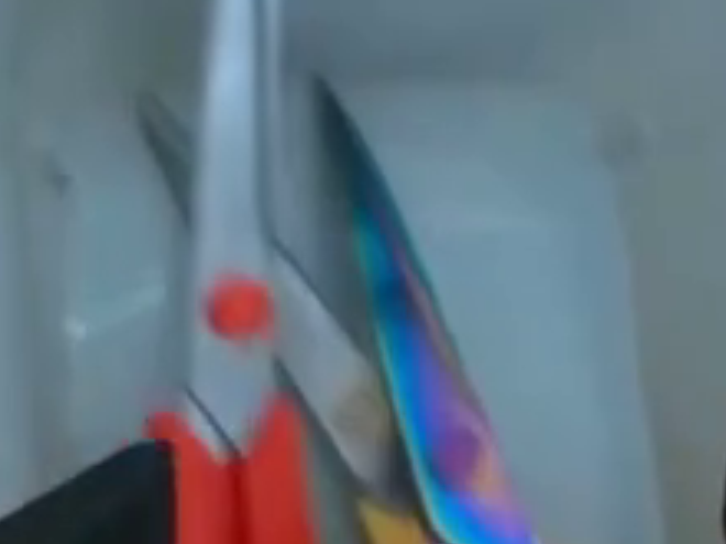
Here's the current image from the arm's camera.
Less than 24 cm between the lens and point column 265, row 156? Yes
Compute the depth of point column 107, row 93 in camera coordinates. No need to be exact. 21 cm
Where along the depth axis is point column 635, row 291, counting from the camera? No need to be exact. 24 cm
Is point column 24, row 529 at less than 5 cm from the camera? No
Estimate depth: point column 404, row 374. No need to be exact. 19 cm
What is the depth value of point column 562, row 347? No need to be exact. 23 cm
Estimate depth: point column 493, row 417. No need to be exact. 23 cm
